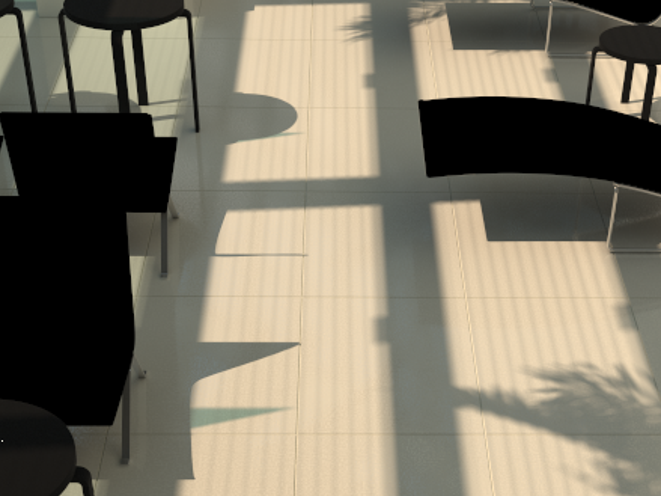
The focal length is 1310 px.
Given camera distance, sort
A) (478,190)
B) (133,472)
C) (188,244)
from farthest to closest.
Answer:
(478,190)
(188,244)
(133,472)

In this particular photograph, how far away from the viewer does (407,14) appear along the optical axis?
10076 millimetres

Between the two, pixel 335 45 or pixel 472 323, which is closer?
pixel 472 323

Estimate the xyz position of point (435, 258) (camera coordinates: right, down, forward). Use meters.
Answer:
(0.55, 0.06, 6.99)

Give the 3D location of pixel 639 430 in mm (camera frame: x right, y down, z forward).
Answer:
(1355, 786, 5686)

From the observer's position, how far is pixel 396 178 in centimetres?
779

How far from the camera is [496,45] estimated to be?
956 centimetres

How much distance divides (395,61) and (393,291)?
9.81 ft

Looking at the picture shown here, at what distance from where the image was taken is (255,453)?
556 centimetres

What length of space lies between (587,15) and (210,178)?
3677mm

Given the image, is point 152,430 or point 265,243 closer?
point 152,430

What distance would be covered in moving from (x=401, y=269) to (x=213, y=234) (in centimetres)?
106

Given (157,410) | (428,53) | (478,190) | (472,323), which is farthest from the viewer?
(428,53)

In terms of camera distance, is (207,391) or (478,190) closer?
(207,391)

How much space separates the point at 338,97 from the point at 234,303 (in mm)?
2556

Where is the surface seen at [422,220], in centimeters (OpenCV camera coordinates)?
(50, -14, 735)

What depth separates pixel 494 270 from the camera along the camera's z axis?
22.6 feet

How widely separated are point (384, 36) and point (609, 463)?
16.0 ft

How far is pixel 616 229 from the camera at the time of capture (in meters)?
7.27

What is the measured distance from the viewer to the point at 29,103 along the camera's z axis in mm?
8676

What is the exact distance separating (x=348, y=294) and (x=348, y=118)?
82.5 inches

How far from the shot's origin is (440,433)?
567cm

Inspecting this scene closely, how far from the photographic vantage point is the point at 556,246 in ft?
23.3
